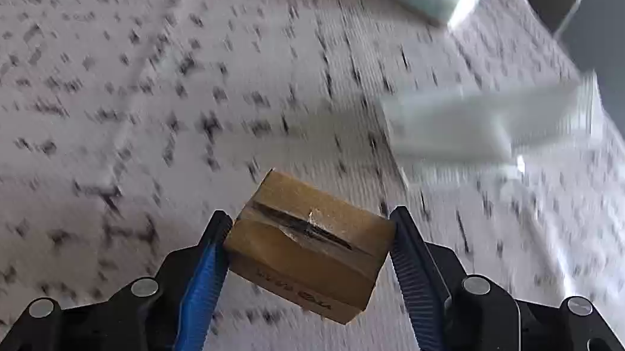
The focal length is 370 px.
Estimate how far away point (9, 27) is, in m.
0.193
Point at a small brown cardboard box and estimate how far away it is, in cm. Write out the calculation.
Pixel: (308, 255)
Opposite edges: (238, 216), (377, 278)
Size in the image = √((377 − 238)² + (278 − 216)²) = 152 px
Real size ≈ 4.5 cm
Depth = focal length × real size / size in the image = 370 × 4.5 / 152 = 11.0 cm
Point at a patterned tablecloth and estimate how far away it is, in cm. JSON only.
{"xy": [69, 99], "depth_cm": 16.7}
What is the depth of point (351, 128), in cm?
19.7
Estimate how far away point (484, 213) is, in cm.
17.7
